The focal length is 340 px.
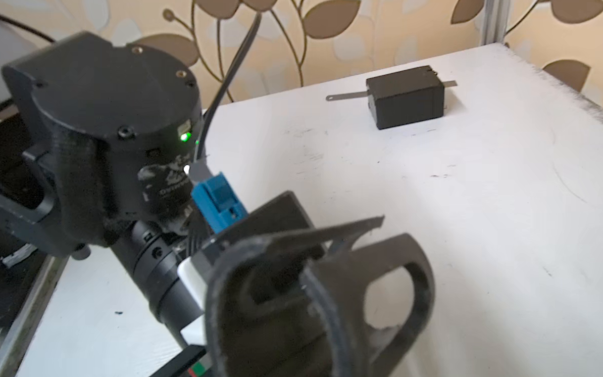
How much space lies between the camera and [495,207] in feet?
1.091

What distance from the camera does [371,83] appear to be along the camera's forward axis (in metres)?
0.507

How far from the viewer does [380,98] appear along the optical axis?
0.465 metres

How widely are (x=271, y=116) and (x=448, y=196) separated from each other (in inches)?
12.89

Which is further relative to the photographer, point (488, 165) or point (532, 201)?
point (488, 165)

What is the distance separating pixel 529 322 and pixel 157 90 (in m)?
0.292

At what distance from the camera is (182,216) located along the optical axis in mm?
200

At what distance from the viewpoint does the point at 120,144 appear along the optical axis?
0.532ft

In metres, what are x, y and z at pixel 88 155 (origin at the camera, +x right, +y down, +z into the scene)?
(-0.088, -0.012, 0.165)

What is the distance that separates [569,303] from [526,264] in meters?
0.046

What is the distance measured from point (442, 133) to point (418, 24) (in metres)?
0.303

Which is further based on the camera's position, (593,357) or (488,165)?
(488,165)

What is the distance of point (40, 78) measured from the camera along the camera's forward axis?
0.551ft

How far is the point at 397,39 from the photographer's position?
0.664 m

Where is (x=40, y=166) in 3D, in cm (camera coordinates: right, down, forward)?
(-12.8, -0.9, 19.7)

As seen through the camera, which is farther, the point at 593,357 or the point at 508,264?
the point at 508,264

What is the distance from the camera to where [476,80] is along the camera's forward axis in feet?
1.762
